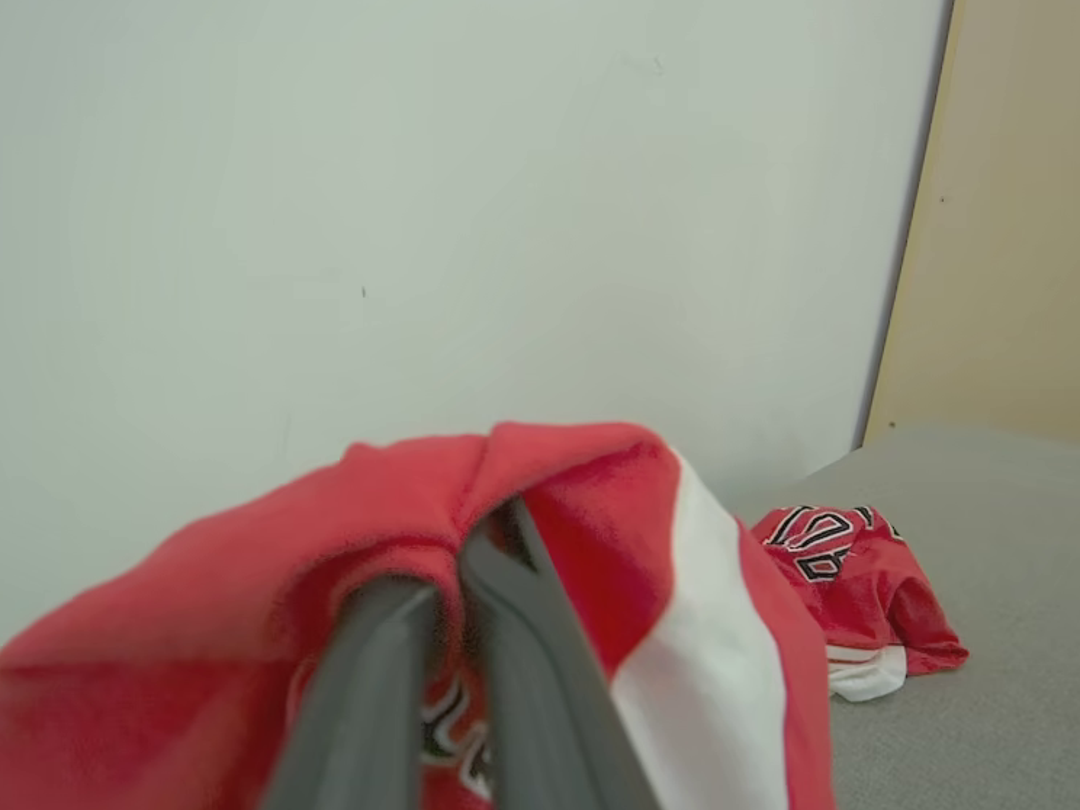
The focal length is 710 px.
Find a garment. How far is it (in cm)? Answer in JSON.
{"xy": [842, 555], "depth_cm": 53.3}
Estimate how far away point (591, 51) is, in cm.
77.5
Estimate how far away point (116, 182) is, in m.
0.499
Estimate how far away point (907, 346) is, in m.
1.503
